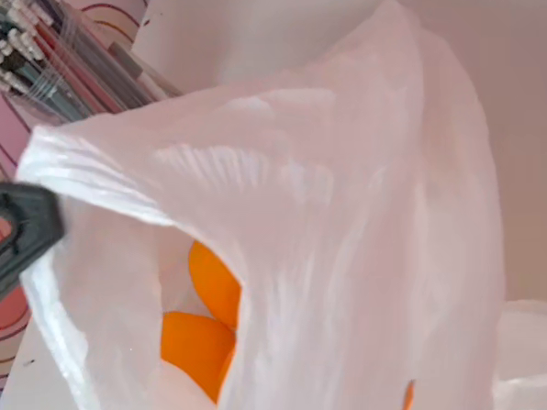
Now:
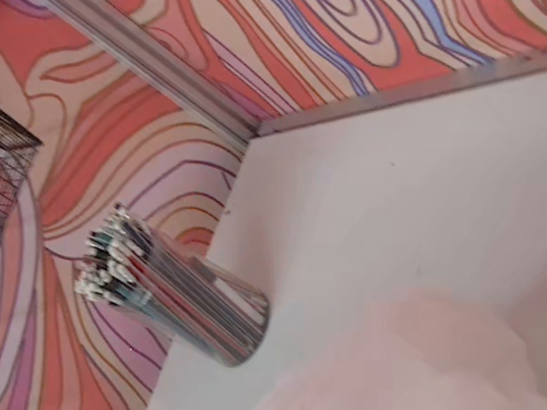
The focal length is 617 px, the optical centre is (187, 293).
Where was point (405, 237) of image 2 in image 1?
[367, 8]
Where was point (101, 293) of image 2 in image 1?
[0, 75]
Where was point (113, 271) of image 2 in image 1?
[15, 41]
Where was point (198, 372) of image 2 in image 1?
hidden
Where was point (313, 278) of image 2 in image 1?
[254, 74]
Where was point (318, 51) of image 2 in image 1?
out of view
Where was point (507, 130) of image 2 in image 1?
out of view
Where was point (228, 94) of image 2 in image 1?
out of view
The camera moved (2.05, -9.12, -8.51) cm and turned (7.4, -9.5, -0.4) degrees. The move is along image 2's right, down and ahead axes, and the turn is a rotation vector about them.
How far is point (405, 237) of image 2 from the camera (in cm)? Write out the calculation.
In image 1: (367, 8)
Lens distortion: small, but non-square pixels can throw off triangulation
Depth ≈ 53.2 cm
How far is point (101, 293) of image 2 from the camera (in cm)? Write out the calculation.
In image 1: (0, 75)
Lens distortion: small, but non-square pixels can throw off triangulation
Depth ≈ 57.4 cm
